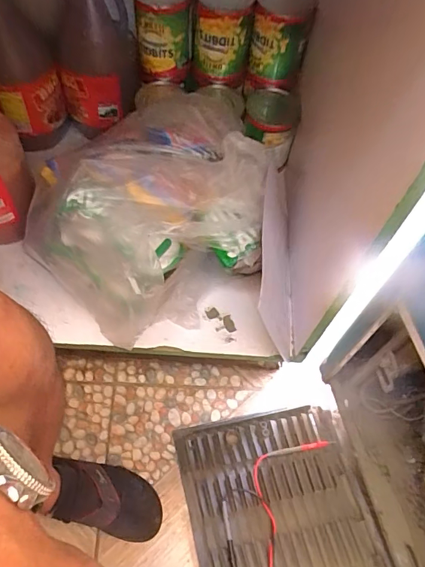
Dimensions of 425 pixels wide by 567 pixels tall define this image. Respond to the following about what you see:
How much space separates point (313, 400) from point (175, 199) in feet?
1.44

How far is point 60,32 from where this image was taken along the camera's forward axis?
0.83 meters

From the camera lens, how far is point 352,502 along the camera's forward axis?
642 millimetres

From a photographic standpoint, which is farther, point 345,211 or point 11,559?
point 345,211

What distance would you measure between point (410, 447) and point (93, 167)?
0.62 m

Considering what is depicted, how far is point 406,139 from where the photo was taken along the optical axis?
875mm

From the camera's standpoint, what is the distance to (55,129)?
89.1cm

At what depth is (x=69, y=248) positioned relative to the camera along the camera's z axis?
616 millimetres

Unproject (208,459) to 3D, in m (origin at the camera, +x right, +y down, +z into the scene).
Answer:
(-0.009, 0.304, 0.691)

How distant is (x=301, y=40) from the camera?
828 millimetres

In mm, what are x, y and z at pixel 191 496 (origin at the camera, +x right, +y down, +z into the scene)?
(-36, 359, 665)

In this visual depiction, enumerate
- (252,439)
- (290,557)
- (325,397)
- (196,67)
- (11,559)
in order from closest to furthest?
(11,559) < (290,557) < (252,439) < (325,397) < (196,67)

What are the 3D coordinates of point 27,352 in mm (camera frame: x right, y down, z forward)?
(-146, 57, 325)

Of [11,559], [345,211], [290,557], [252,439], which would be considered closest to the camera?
[11,559]

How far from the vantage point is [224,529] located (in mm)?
622

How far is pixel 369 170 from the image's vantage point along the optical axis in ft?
2.99

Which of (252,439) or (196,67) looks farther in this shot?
(196,67)

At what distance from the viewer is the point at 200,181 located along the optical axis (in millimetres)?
632

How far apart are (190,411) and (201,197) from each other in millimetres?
373

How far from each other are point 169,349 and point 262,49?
54.4 centimetres

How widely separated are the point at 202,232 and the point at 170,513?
0.45m

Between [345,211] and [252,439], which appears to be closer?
[252,439]

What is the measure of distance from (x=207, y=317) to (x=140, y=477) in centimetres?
29.4
